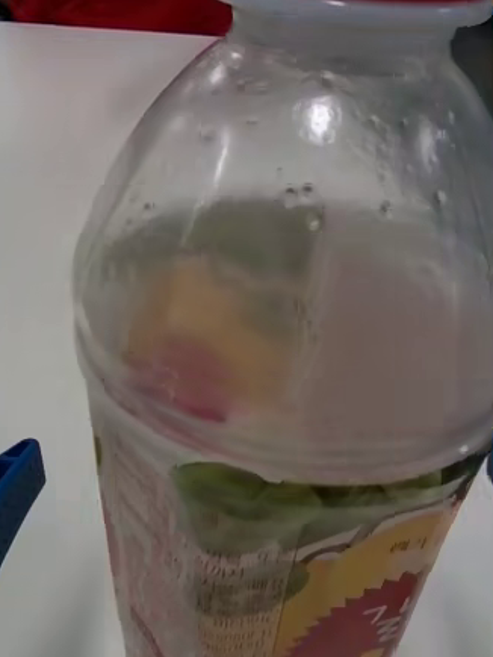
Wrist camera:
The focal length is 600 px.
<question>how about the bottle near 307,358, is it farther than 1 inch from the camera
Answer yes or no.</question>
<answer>yes</answer>
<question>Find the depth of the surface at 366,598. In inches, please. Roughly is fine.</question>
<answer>4 inches</answer>
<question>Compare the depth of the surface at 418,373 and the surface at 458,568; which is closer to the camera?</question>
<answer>the surface at 418,373</answer>
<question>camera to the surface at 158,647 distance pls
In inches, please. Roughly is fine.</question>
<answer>5 inches</answer>
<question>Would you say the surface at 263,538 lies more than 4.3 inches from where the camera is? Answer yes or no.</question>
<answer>no</answer>
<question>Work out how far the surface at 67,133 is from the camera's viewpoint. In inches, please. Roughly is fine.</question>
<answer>19 inches</answer>
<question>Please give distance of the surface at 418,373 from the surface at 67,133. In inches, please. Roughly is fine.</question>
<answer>18 inches</answer>
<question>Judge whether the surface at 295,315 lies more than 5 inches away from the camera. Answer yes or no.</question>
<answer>no</answer>
